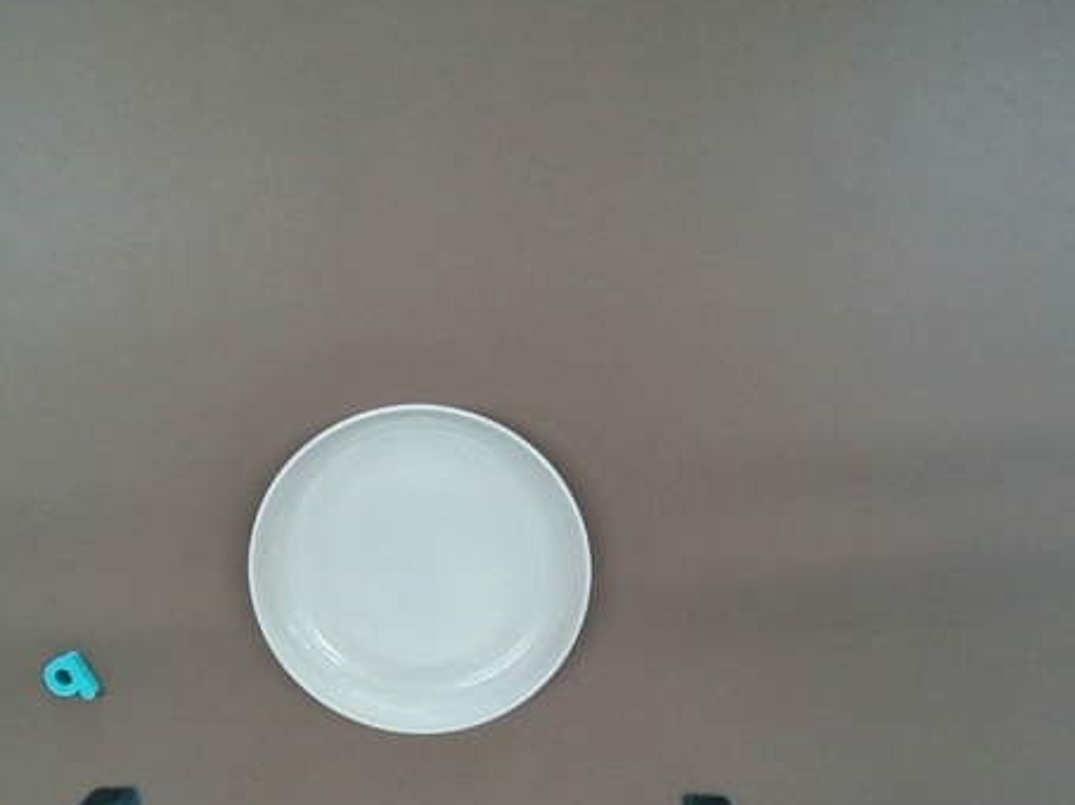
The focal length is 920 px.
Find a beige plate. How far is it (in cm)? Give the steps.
Position in the image: (420, 569)
Edges: (247, 569), (590, 569)
Size in the image = 590 - 247 = 343 px
Actual size: about 19.9 cm
Distance from the camera = focal length * actual size / size in the image = 920 * 19.9 / 343 = 53.4 cm
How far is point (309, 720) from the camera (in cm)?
58.1
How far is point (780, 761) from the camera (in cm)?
57.5
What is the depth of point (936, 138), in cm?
50.0
